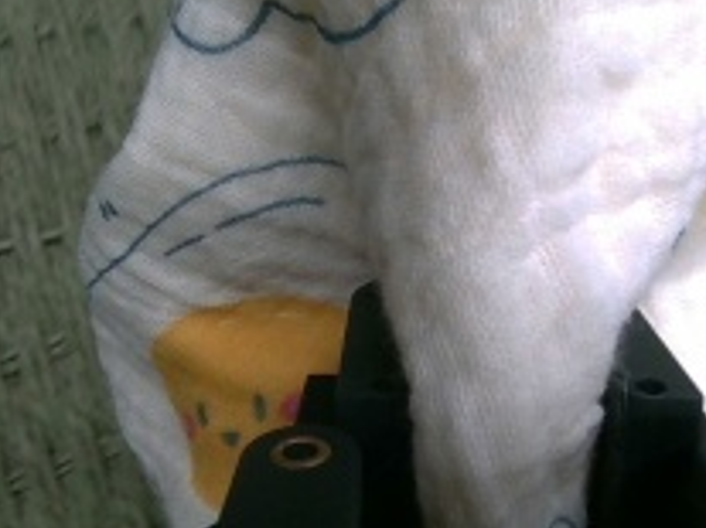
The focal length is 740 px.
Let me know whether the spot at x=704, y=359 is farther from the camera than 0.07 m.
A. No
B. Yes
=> B. Yes
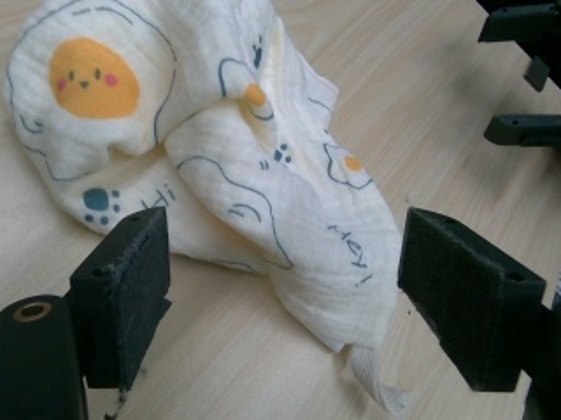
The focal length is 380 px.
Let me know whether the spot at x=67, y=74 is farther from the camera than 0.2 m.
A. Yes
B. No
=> B. No
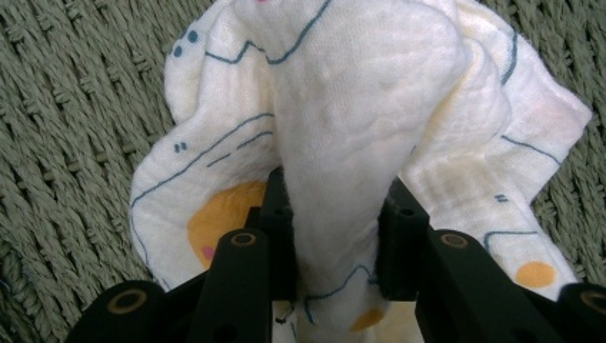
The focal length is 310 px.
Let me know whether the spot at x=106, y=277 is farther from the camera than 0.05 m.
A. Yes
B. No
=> A. Yes
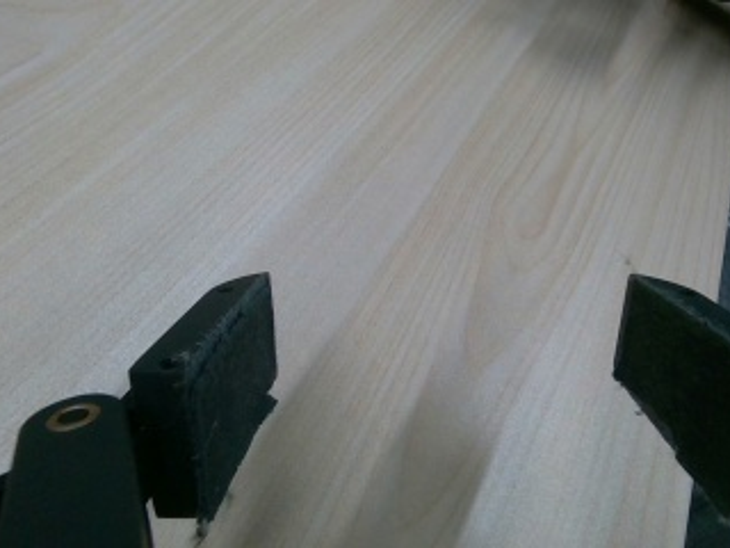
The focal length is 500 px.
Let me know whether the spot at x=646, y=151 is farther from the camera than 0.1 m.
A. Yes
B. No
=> A. Yes
